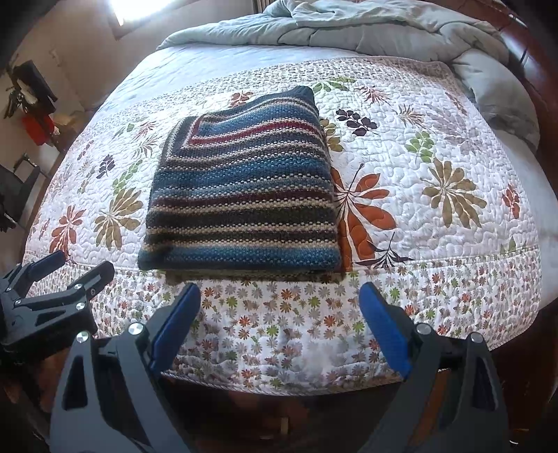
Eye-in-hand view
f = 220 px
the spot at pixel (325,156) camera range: 9.6 inches
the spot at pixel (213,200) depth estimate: 9.3 inches
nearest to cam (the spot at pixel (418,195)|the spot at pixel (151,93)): The spot at pixel (418,195)
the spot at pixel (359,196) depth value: 11.1 inches
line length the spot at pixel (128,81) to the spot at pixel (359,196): 53.7 inches
